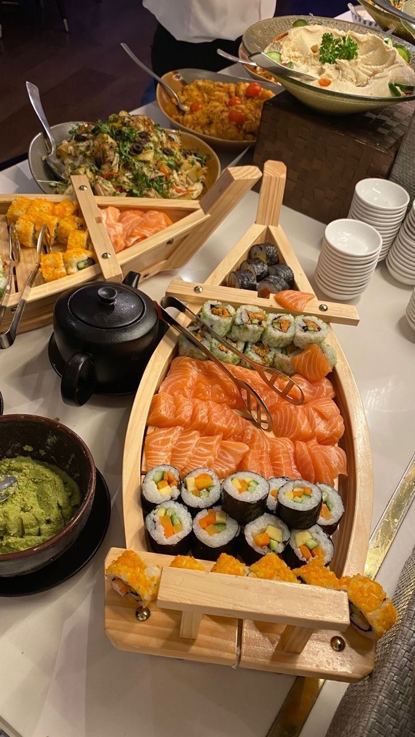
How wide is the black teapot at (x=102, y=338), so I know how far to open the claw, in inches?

4.9 inches

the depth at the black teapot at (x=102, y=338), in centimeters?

83.7 centimeters

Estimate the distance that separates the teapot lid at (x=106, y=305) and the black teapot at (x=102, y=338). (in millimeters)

41 millimeters

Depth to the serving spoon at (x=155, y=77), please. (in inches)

51.4 inches

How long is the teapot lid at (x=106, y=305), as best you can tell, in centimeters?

9.2 centimeters

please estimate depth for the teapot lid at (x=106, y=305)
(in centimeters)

84.7 centimeters

